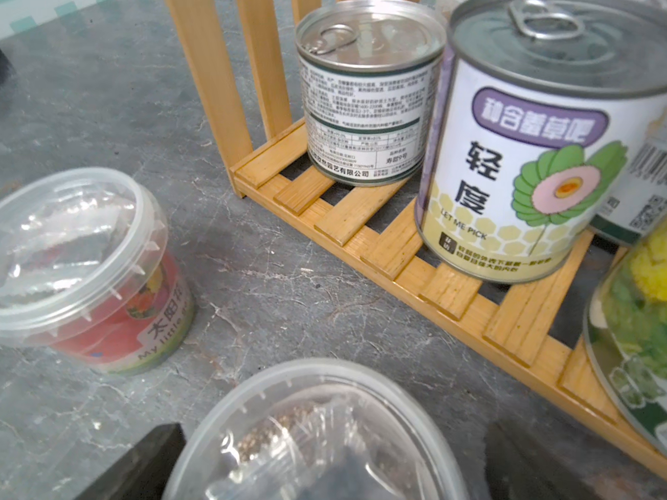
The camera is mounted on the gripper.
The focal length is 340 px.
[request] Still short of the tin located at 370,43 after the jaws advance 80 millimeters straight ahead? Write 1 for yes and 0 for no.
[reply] 1
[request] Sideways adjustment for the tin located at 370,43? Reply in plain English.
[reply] Lining my fingers up with the tin located at 370,43 takes a sideways move of 16 millimeters to the right.
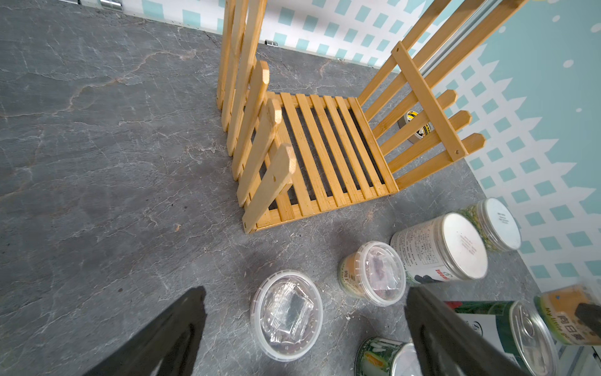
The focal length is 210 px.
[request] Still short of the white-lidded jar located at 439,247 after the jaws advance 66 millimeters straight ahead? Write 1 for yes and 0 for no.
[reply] 1
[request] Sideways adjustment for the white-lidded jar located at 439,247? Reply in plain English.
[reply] Lining my fingers up with the white-lidded jar located at 439,247 takes a sideways move of 179 millimeters to the right.
